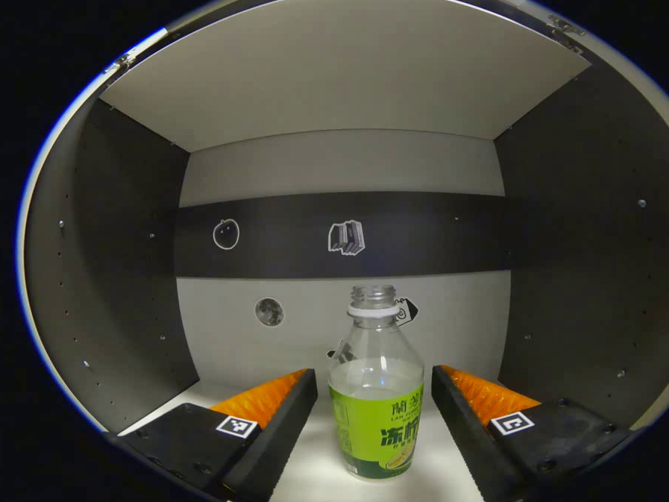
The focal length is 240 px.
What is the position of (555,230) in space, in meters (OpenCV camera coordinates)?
(0.228, -0.028, 0.169)

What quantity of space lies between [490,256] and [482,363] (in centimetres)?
17.7

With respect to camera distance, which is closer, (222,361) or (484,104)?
(484,104)

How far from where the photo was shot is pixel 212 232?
0.970ft

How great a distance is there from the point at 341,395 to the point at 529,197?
0.308m

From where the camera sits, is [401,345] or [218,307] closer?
[401,345]

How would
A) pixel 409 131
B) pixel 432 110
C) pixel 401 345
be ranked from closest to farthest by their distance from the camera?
pixel 401 345 → pixel 432 110 → pixel 409 131

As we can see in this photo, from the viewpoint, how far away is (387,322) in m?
0.132

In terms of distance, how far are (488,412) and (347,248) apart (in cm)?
23.2

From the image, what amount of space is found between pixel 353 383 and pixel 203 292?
26.3 cm

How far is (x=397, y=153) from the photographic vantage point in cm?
27.7

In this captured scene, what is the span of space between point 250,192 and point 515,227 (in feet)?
1.168

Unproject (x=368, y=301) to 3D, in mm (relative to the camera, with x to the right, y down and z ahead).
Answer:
(19, 33, 134)

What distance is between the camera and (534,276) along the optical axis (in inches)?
8.14

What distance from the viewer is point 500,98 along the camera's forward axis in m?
0.169

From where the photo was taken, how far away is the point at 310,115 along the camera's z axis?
10.28 inches

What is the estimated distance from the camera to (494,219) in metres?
0.260

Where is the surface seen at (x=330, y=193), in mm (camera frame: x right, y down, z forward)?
(-7, -79, 282)

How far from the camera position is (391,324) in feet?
0.440

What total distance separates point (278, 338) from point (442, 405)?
224mm

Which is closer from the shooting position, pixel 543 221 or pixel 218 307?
pixel 543 221

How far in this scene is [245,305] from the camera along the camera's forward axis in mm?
288

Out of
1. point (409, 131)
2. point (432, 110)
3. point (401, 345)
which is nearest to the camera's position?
point (401, 345)
